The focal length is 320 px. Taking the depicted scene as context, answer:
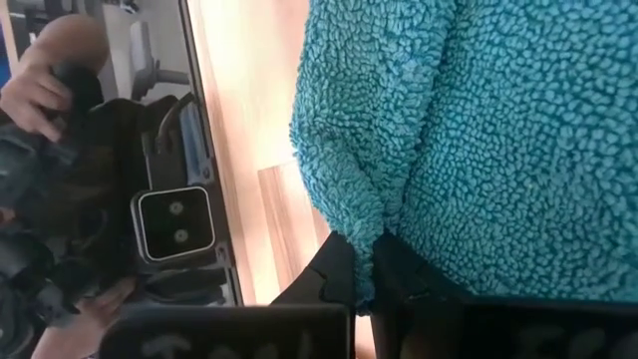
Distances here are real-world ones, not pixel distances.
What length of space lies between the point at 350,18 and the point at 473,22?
33 mm

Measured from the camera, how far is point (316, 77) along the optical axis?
98 millimetres

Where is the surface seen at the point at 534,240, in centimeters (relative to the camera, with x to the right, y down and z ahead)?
(5.2, 1.4, 7.7)

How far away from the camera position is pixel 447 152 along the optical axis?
0.290 feet

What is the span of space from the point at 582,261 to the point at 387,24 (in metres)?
0.07

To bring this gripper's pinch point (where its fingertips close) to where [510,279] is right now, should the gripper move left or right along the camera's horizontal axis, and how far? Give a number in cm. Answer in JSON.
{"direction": "right", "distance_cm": 3.8}

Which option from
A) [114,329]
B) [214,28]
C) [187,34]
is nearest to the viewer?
[114,329]

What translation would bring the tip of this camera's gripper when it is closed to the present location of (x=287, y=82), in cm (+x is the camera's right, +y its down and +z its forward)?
(-2.6, -6.6, 4.7)

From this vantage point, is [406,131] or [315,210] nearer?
[406,131]

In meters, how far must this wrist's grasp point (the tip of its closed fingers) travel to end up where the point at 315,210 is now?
0.05

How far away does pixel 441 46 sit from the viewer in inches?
3.36

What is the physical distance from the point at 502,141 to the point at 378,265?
0.141 feet

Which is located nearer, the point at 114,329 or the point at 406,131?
the point at 114,329

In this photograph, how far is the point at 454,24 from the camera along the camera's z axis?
0.276 feet

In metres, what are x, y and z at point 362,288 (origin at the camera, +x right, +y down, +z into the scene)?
(0.012, 0.029, 0.087)

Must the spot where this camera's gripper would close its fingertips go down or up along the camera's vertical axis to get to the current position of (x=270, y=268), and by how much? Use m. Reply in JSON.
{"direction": "down", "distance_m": 0.034}

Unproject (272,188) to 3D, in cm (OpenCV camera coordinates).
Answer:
(-2.5, 0.5, 17.9)

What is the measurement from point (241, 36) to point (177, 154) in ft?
0.32

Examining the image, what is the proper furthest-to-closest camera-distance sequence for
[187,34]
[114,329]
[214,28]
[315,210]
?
[187,34], [214,28], [315,210], [114,329]

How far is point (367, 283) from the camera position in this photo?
87 mm

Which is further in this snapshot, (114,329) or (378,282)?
(378,282)

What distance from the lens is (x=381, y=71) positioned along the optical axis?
9.2cm

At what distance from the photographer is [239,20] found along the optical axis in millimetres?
183

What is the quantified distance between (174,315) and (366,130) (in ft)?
0.25

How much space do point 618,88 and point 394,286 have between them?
61 mm

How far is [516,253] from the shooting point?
3.13 inches

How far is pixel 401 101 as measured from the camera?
0.09m
